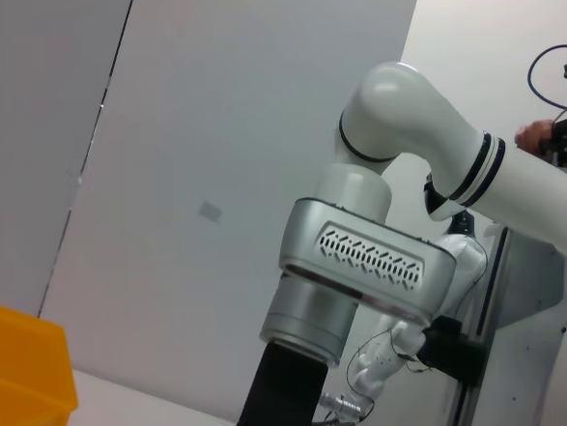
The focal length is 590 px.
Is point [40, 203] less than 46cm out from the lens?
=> No.
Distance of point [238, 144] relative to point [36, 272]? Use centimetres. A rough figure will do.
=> ~34cm
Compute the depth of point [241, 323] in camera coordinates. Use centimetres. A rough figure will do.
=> 83cm or so.
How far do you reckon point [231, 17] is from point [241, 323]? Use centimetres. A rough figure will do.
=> approx 44cm
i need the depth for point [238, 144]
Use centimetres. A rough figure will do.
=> Depth: 85cm.
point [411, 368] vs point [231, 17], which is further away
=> Point [411, 368] is further away.
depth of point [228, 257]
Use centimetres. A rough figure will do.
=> 84cm from the camera.
